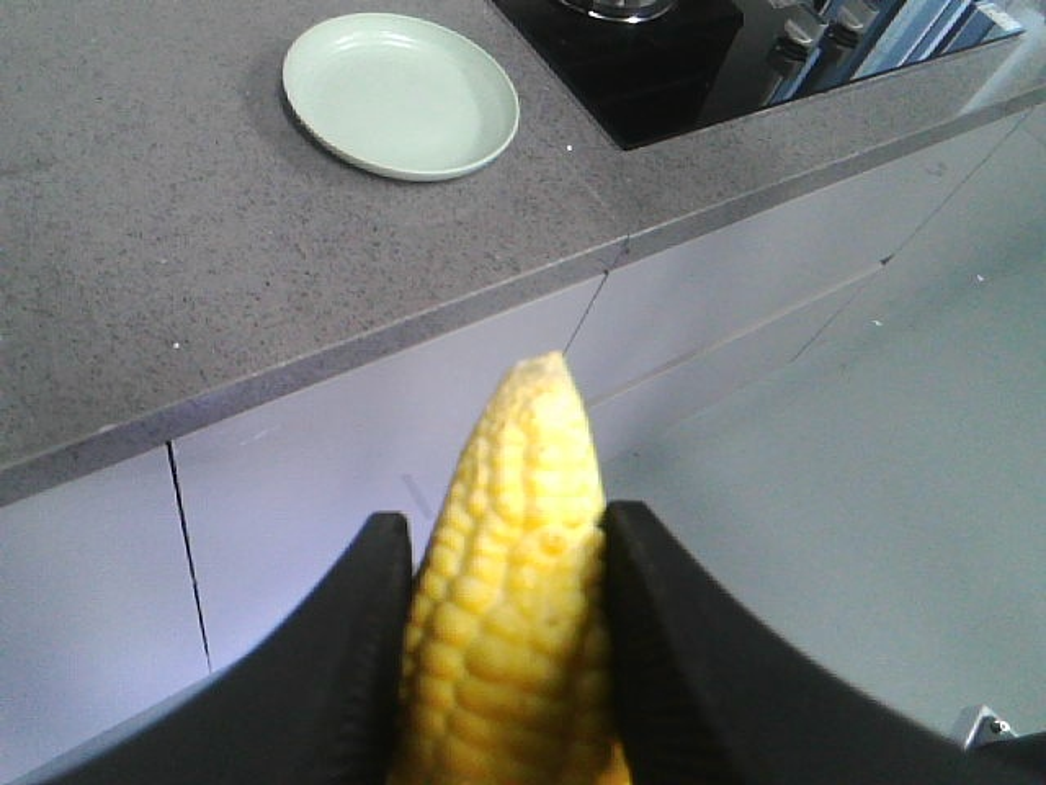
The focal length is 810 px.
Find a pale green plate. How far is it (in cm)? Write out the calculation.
Position in the image: (397, 94)
Endpoints: (282, 67), (517, 126)
Span in the image = sqrt((517 - 282)^2 + (126 - 67)^2) = 242 px
Actual span ≈ 19.8 cm
Depth = focal length * actual span / span in the image = 810 * 19.8 / 242 = 66.3 cm
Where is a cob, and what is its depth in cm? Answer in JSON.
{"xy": [507, 645], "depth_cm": 9.0}
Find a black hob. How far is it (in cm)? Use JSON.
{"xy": [713, 61], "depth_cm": 86.7}
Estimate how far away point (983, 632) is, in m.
1.594
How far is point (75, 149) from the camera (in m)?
0.593
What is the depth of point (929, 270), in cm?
175.8
